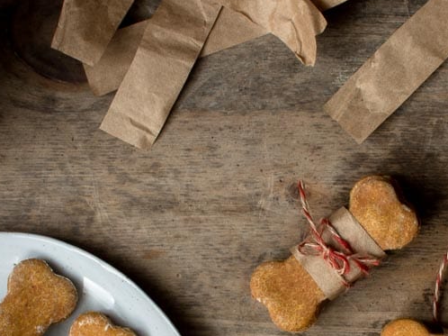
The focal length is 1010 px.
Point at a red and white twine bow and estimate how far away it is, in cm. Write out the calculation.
Location: (332, 246)
Edge pixels: (297, 182), (362, 276)
Apparent size = √((362 − 297)² + (276 − 182)²) = 114 px
Physical size ≈ 5.5 cm
Depth = focal length × physical size / apparent size = 1010 × 5.5 / 114 = 48.7 cm
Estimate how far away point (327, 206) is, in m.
0.51
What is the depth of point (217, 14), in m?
0.51
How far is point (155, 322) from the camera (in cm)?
50.5
